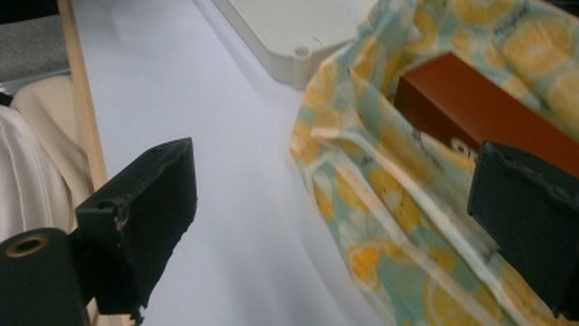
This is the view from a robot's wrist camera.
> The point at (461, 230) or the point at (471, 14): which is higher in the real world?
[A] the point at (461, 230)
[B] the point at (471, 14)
[B]
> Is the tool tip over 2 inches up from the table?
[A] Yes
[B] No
[A]
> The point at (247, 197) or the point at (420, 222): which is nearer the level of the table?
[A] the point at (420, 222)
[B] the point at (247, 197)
[B]
